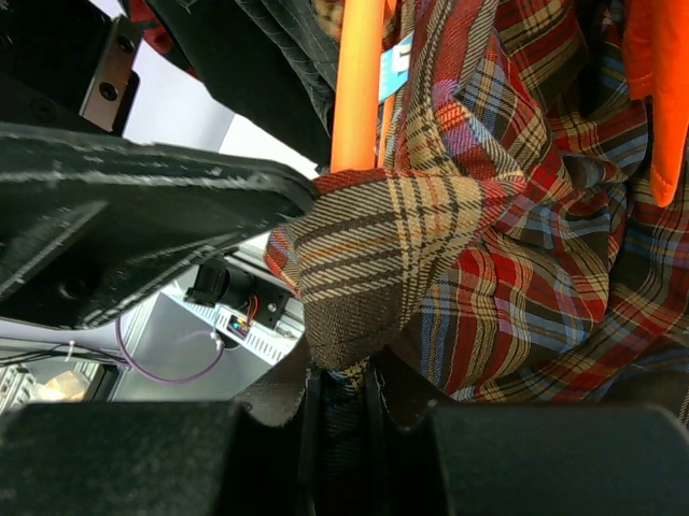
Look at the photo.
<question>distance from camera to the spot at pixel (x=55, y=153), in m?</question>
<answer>0.065m</answer>
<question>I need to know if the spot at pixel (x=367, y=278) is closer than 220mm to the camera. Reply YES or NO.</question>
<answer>YES</answer>
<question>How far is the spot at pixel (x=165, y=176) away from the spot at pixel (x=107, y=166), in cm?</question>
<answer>0.9cm</answer>
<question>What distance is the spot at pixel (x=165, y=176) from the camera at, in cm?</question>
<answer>6.7cm</answer>
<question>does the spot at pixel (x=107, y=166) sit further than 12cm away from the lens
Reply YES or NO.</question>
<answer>NO</answer>
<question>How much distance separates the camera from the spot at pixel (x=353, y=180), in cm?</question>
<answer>9.1cm</answer>
